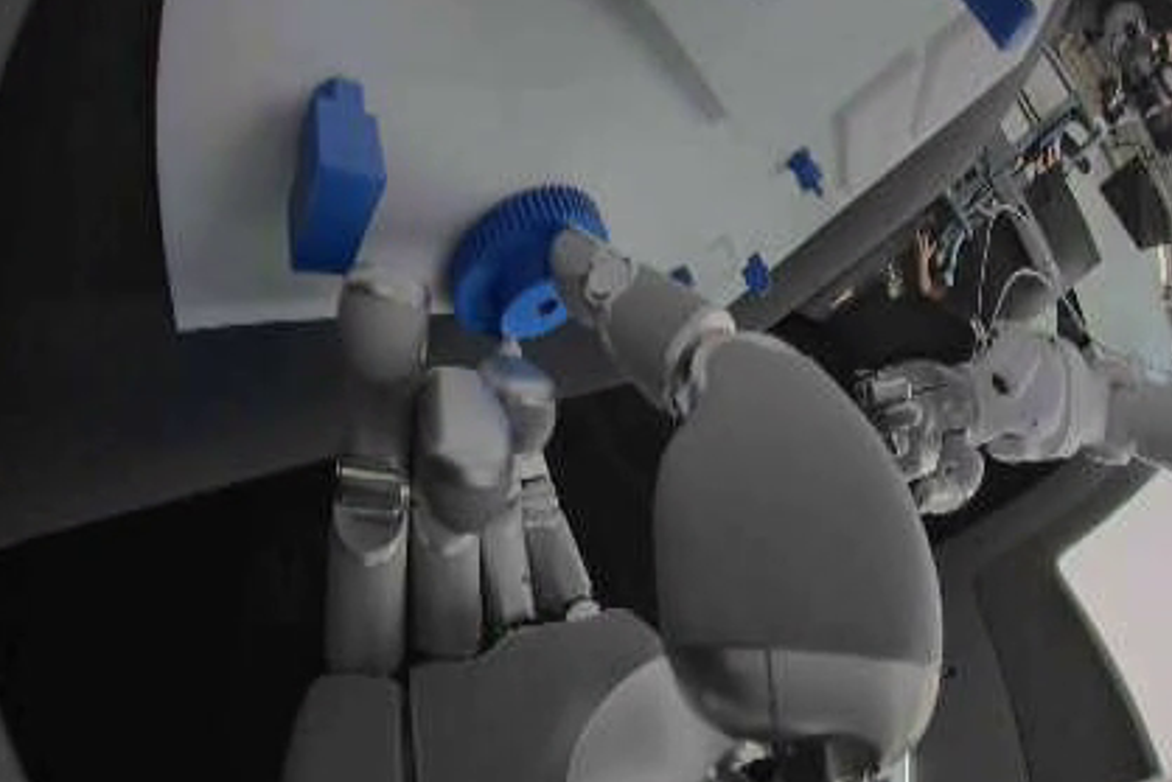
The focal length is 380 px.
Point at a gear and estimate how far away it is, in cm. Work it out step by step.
Position in the image: (514, 262)
Edges: (484, 335), (560, 184)
Apparent span = √((560 − 484)² + (335 − 184)²) = 169 px
Actual span ≈ 5.1 cm
Depth = focal length × actual span / apparent span = 380 × 5.1 / 169 = 11.5 cm
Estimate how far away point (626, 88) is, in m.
0.092
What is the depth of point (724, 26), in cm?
7.8
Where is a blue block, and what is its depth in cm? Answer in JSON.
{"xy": [340, 177], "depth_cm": 4.7}
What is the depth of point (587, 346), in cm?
27.4
